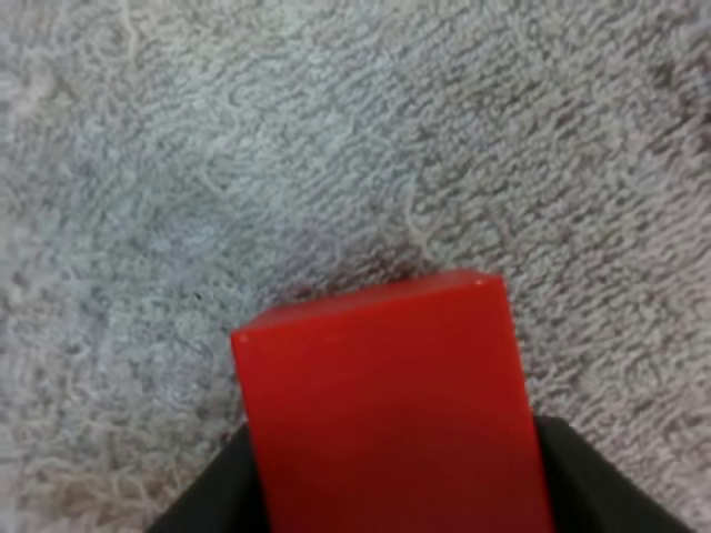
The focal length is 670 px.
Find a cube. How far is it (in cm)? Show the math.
Position in the image: (389, 412)
Endpoints: (255, 451), (527, 396)
Apparent span = √((527 - 255)² + (451 - 396)²) = 278 px
Physical span ≈ 3.8 cm
Distance = focal length × physical span / apparent span = 670 × 3.8 / 278 = 9.2 cm
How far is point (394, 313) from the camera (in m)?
0.090
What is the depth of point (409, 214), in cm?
12.3
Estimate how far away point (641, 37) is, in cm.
12.1
